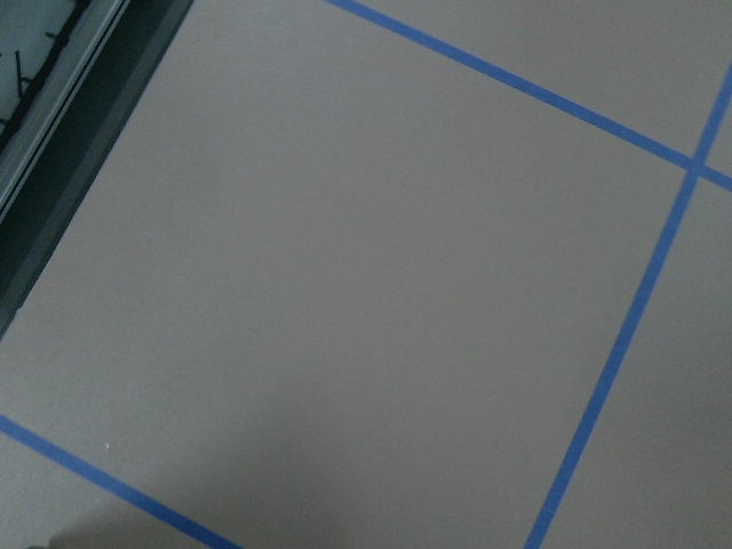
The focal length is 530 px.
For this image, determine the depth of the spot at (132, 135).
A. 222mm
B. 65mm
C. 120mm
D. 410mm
D

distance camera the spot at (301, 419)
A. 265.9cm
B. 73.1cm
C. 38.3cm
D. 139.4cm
C

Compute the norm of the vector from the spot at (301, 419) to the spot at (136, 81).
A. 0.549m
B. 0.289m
B

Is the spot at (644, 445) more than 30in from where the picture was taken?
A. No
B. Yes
A

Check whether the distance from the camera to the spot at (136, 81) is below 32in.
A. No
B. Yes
B

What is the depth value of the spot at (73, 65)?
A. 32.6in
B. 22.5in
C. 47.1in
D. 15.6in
D

